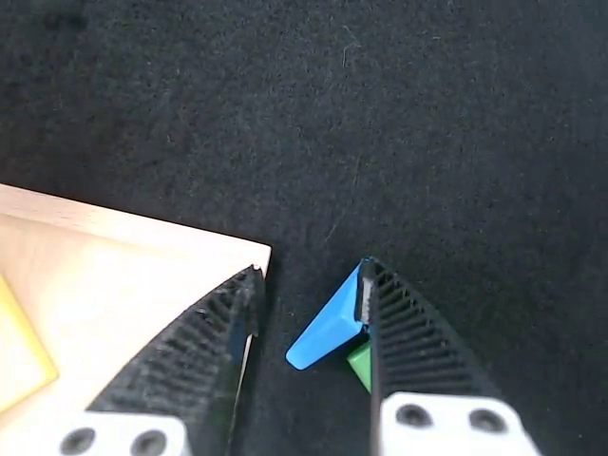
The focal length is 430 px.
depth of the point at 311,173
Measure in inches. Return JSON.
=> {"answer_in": 6.7}
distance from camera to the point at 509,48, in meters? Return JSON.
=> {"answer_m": 0.177}
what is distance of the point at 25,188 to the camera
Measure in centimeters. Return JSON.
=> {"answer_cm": 16.8}
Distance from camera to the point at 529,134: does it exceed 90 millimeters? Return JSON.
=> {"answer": true}
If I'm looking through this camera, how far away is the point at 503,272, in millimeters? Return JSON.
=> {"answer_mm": 165}
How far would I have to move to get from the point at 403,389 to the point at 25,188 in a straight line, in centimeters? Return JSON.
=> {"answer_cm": 15.8}
